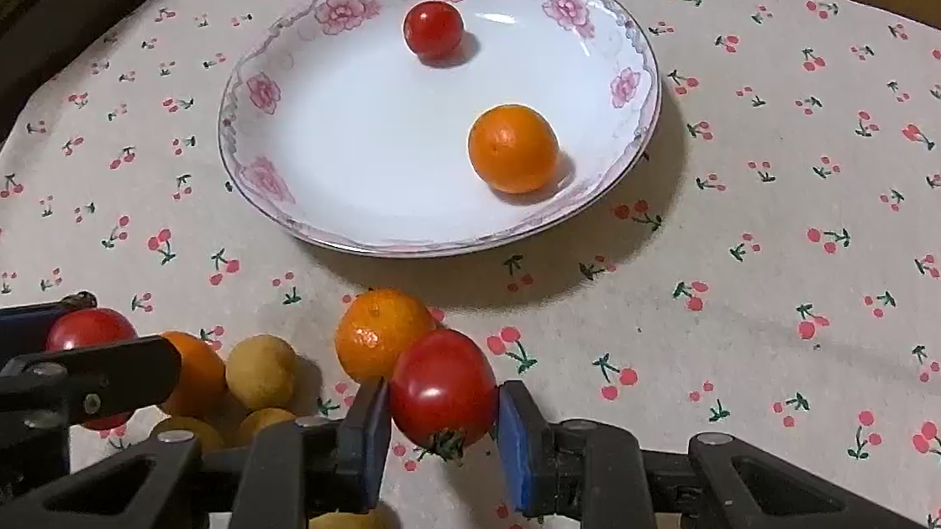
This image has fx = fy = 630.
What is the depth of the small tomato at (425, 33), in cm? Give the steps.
Physical size: about 2.9 cm
Edges: (402, 33), (465, 33)
Apparent size = 465 - 402 = 63 px
Distance = focal length * physical size / apparent size = 630 * 2.9 / 63 = 29.0 cm
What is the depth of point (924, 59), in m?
0.25
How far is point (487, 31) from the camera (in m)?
0.30
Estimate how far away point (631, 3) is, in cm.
31.1
